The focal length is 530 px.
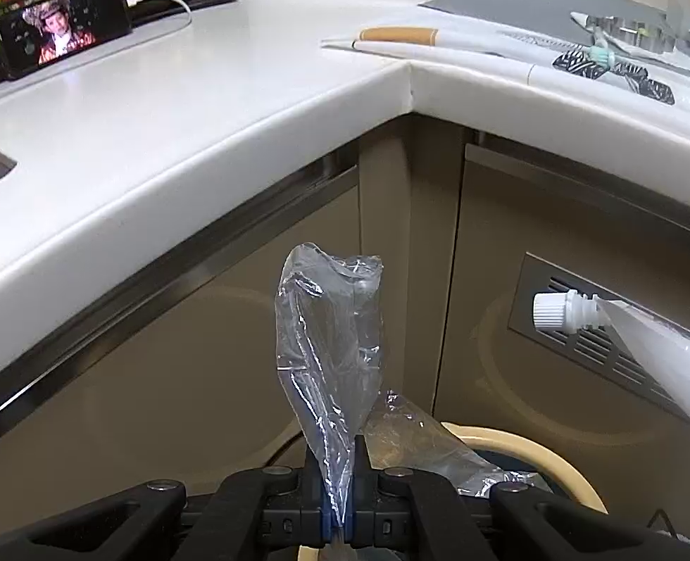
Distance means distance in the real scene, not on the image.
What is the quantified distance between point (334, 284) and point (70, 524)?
0.092m

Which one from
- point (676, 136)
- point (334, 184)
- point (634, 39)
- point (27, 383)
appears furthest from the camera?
point (634, 39)

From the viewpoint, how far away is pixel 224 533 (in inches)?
2.91

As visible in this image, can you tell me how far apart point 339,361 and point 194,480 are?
27.0 centimetres

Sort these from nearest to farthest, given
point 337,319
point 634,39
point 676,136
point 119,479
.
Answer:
point 337,319 → point 676,136 → point 119,479 → point 634,39

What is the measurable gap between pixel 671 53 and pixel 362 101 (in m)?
0.349

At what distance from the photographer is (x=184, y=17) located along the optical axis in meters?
0.596

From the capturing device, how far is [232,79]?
1.124 ft

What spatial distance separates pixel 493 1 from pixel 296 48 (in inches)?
10.60

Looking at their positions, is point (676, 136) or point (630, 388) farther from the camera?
point (630, 388)

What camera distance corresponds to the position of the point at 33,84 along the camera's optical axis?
438 mm

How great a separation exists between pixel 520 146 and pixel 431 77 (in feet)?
0.256

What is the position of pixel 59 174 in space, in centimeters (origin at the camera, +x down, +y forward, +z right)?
(-6.0, 24.9, -15.2)

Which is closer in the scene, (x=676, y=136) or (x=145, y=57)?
(x=676, y=136)

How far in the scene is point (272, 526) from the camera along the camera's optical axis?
0.305 ft

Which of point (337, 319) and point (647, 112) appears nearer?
point (337, 319)

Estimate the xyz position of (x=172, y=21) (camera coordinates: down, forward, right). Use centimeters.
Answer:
(-32.9, 58.1, -21.3)

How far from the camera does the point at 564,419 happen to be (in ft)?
1.504

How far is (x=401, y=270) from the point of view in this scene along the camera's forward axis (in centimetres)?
48.5

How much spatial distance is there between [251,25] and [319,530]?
52.0 cm

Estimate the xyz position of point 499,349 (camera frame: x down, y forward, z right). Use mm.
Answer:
(62, 470, 143)

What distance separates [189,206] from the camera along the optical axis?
0.249 m

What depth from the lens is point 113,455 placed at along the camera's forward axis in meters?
0.276
